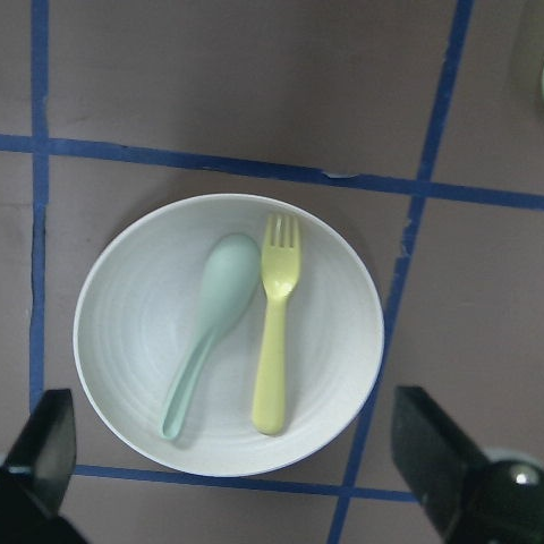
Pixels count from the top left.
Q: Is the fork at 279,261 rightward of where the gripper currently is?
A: Yes.
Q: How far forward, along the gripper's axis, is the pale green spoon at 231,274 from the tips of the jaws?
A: It's 18 centimetres.
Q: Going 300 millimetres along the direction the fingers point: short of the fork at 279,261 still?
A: No.
